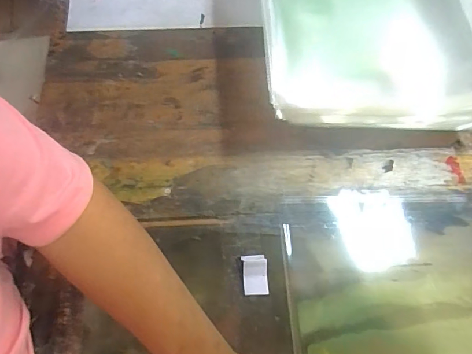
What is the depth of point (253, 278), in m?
0.433
